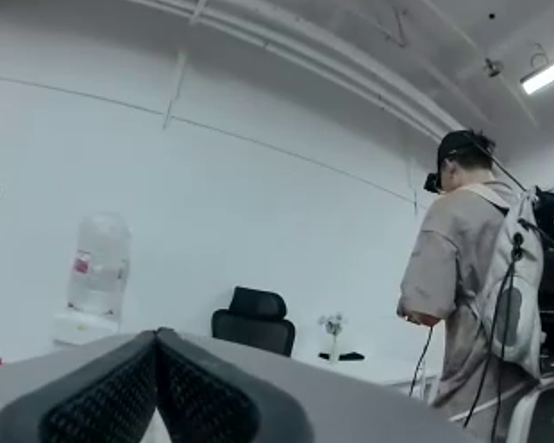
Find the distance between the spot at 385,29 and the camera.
It's 82.8 inches away.
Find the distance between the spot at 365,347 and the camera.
It's 82.7 inches away.
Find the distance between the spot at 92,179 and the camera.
It's 47.4 inches away.
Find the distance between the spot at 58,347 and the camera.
It's 31.8 inches away.
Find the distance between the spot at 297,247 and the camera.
It's 74.1 inches away.
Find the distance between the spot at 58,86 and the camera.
It's 45.0 inches away.
